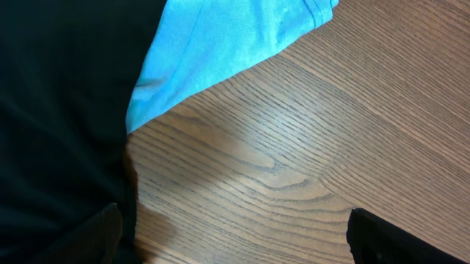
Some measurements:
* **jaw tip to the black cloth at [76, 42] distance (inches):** 7.2
